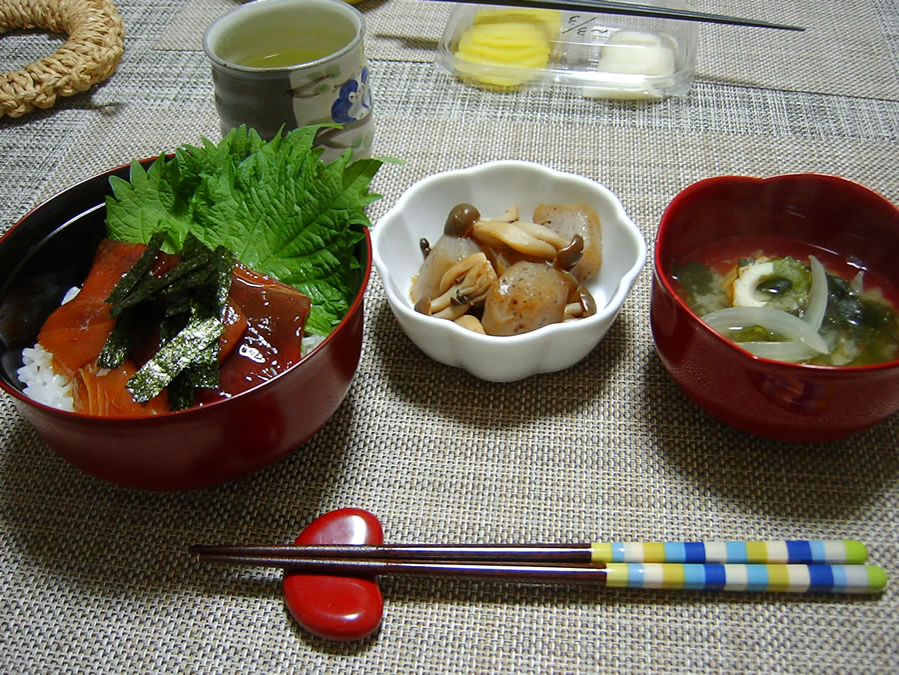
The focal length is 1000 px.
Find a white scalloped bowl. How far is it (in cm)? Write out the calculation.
Location: (491, 202)
Edge pixels: (374, 250), (635, 280)
Size in pixels = √((635 − 374)² + (280 − 250)²) = 263 px
Actual size ≈ 11.2 cm
Distance = focal length × actual size / size in pixels = 1000 × 11.2 / 263 = 42.6 cm
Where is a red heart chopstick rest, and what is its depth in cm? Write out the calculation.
Location: (337, 593)
Edge pixels: (331, 639), (345, 509)
Size in pixels = √((345 − 331)² + (639 − 509)²) = 131 px
Actual size ≈ 4.4 cm
Distance = focal length × actual size / size in pixels = 1000 × 4.4 / 131 = 33.6 cm
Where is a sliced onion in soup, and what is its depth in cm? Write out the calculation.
Location: (768, 323)
Edge pixels: (706, 314), (823, 338)
Size in pixels = √((823 − 706)² + (338 − 314)²) = 119 px
Actual size ≈ 4.5 cm
Distance = focal length × actual size / size in pixels = 1000 × 4.5 / 119 = 37.8 cm
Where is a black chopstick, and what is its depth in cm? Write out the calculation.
Location: (585, 571)
Edge pixels: (191, 551), (885, 581)
Size in pixels = √((885 − 191)² + (581 − 551)²) = 695 px
Actual size ≈ 23.5 cm
Distance = focal length × actual size / size in pixels = 1000 × 23.5 / 695 = 33.8 cm
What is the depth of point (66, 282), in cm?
38.9
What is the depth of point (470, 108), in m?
0.554
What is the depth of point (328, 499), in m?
0.370
